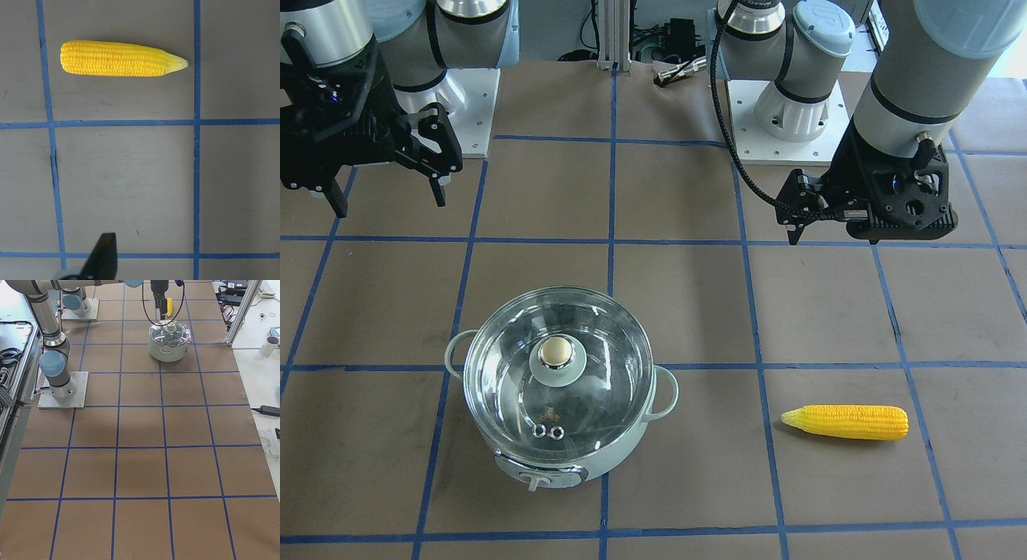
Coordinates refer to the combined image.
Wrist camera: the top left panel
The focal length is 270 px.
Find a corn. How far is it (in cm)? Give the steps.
Pixel: (122, 58)
Edge pixels: (60, 56), (188, 63)
Size in pixels = √((188 − 60)² + (63 − 56)²) = 128 px
Real size ≈ 18.1 cm
Distance = focal length × real size / size in pixels = 270 × 18.1 / 128 = 38.2 cm
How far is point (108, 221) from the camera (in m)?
0.47
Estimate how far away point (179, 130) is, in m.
0.44
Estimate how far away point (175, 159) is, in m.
0.45
